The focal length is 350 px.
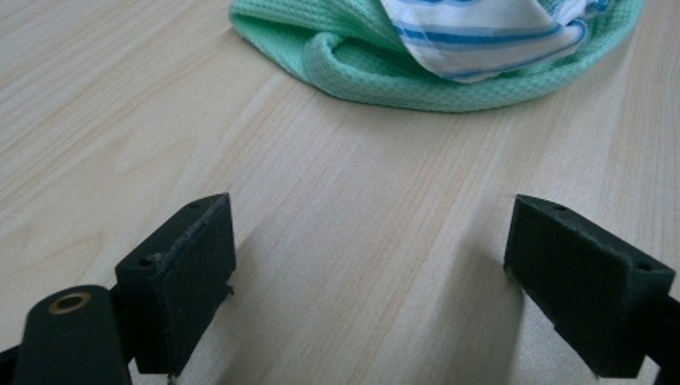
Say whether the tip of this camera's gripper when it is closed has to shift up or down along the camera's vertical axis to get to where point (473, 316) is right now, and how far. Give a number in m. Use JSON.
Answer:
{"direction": "down", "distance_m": 0.027}

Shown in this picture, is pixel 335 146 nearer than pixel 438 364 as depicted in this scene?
No

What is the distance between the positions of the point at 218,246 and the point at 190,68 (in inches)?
3.71

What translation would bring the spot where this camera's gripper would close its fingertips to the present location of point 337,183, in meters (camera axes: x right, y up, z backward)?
(-0.010, 0.010, -0.003)

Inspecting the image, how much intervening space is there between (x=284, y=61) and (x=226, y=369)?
4.36 inches

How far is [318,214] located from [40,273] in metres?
0.084

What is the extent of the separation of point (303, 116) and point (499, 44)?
71 mm

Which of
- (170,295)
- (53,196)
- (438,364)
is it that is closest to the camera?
(170,295)

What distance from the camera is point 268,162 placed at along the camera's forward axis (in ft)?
0.395

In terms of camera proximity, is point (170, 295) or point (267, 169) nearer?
point (170, 295)

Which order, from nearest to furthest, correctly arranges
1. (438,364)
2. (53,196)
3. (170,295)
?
(170,295), (438,364), (53,196)

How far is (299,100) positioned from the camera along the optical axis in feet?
0.438

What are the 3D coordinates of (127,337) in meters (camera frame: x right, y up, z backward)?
(-0.038, -0.026, -0.061)

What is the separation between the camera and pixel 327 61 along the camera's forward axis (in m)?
0.129

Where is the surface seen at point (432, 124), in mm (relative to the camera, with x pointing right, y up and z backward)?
(34, 25, -129)

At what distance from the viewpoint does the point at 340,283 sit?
0.101m

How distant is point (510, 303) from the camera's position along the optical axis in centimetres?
9.9

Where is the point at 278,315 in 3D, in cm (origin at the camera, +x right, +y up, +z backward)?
(-1.7, -3.4, -9.7)

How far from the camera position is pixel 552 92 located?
0.447 ft

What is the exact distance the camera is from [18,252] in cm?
10.5

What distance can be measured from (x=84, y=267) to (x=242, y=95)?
0.078 m

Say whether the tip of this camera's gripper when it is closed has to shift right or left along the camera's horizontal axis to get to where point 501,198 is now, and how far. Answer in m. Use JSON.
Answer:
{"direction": "right", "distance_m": 0.044}

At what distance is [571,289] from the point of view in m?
0.070

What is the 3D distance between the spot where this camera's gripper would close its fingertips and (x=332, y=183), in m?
0.016

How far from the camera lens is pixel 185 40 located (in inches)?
5.88

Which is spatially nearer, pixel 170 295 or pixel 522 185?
pixel 170 295
